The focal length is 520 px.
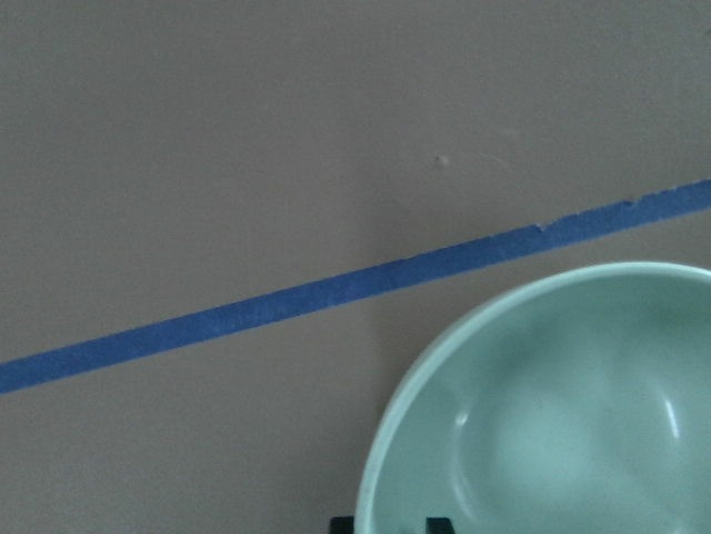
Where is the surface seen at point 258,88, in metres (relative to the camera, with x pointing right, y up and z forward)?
(-0.031, 0.058, 0.165)

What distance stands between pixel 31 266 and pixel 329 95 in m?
0.111

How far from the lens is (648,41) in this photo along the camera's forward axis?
0.557ft

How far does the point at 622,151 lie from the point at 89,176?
0.175m

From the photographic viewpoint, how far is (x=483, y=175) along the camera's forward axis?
0.171 meters

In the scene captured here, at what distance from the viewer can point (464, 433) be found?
0.173 metres

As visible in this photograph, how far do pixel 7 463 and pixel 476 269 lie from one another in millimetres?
171

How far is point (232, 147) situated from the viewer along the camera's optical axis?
0.546ft

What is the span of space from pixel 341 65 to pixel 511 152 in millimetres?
62

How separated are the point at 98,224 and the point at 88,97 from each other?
0.040m

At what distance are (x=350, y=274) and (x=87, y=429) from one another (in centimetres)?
10.3

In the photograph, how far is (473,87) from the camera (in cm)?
16.8

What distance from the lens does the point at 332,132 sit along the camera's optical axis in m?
0.168

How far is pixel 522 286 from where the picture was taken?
0.175 m

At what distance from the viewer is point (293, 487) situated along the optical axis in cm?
17.9

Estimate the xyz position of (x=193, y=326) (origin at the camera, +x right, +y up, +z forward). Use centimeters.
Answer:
(-5.4, -1.9, 17.1)

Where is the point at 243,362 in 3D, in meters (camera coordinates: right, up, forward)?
(-0.038, -0.031, 0.173)

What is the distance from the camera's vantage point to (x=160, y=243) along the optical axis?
16.8cm
